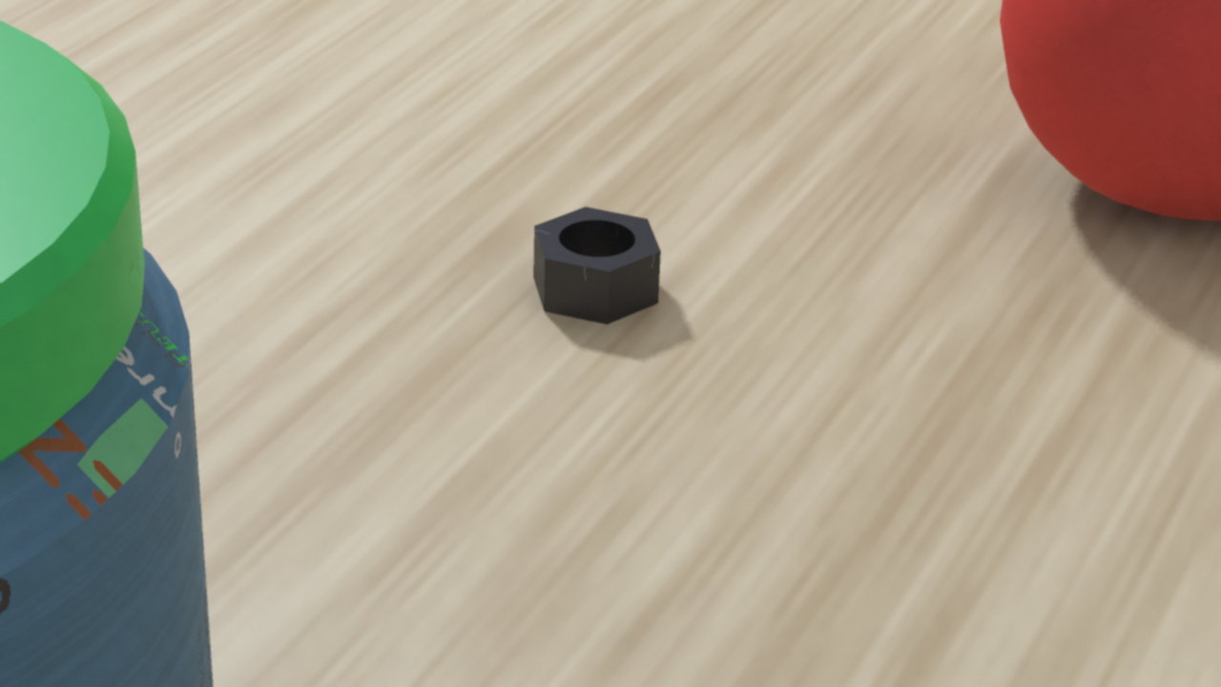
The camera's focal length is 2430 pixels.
**Question:** Can you tell how far the nut @ column 596, row 265 is from the camera? A rough figure will do. Say it as you would aloud.
**Answer:** Fifteen inches

**Question:** How far off is point column 726, row 369 from whoever took this picture? A rough figure will do. Say it as you would aloud.
**Answer:** Fifteen inches

**Question:** distance from camera to point column 92, row 650? A rough figure will do. Say it as you would aloud.
**Answer:** Eight inches

**Question:** how far away is point column 961, row 95 from the camera in this shot
A rough figure will do. Say it as you would aloud.
**Answer:** Nineteen inches

